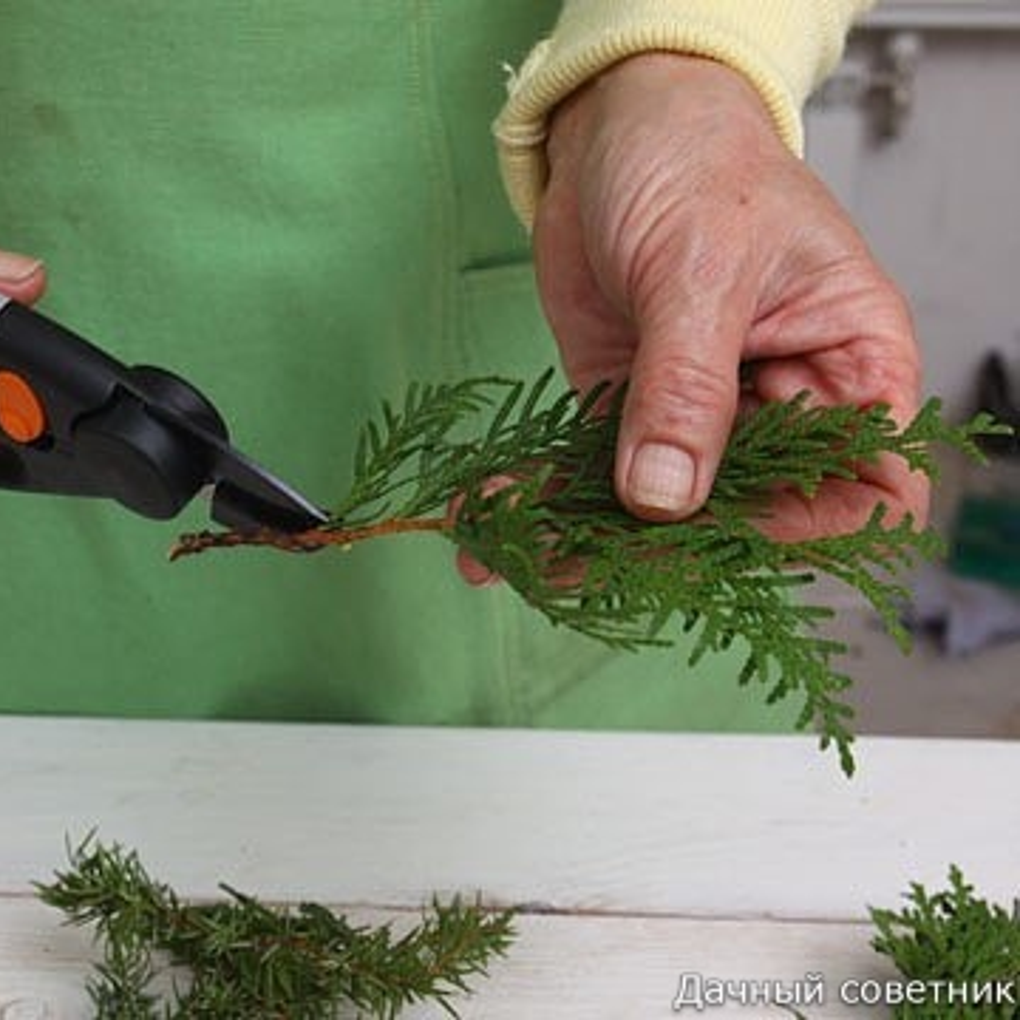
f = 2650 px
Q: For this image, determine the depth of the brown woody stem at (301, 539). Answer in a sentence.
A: From where the picture was taken, the brown woody stem at (301, 539) is about 68.4 cm away.
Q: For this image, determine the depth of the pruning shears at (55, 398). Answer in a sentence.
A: From where the picture was taken, the pruning shears at (55, 398) is about 67.9 cm away.
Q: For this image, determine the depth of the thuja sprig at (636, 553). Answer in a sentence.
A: From where the picture was taken, the thuja sprig at (636, 553) is about 64.6 cm away.
